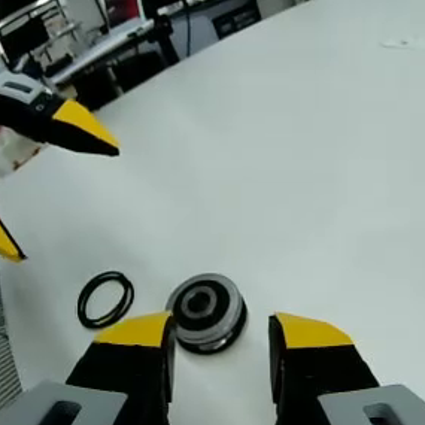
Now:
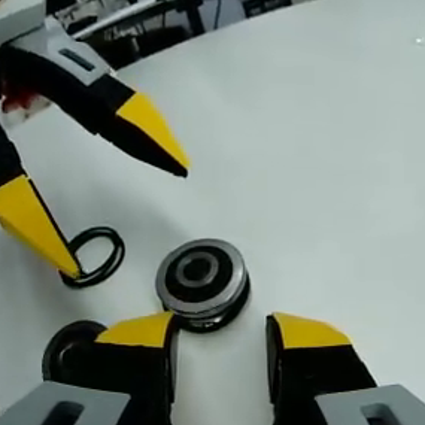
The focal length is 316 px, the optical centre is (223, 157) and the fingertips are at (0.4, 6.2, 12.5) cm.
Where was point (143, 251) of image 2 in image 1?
[150, 288]
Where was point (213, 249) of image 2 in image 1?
[212, 283]
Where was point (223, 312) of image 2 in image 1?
[223, 337]
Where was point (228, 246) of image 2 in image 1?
[224, 279]
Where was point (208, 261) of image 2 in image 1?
[207, 294]
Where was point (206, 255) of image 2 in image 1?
[206, 289]
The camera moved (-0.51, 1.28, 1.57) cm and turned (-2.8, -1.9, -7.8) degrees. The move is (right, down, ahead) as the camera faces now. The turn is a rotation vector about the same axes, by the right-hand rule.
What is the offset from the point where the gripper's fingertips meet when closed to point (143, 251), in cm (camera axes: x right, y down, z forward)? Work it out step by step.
Same point in image 1: (150, 288)
Lens distortion: too large to triangulate
Depth: about 17.5 cm
Right of the camera: about -4.6 cm
Down from the camera: about 5.5 cm
From the fingertips = (right, down, depth) - fingertips = (-4.6, 5.5, 17.5) - (0.4, 6.2, 12.5) = (-5.0, -0.7, 5.0) cm
Is that point where the fingertips would close? no
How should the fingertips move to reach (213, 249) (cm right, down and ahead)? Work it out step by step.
Same point in image 1: (212, 283)
Lens distortion: too large to triangulate
Depth: about 14.0 cm
Right of the camera = (x - centre x) * depth / focal length = (213 - 223) * 14.0 / 316 = -0.4 cm
Down from the camera = (y - centre y) * depth / focal length = (249 - 157) * 14.0 / 316 = 4.1 cm
From the fingertips = (right, down, depth) - fingertips = (-0.4, 4.1, 14.0) - (0.4, 6.2, 12.5) = (-0.8, -2.1, 1.5) cm
Is that point where the fingertips would close? no
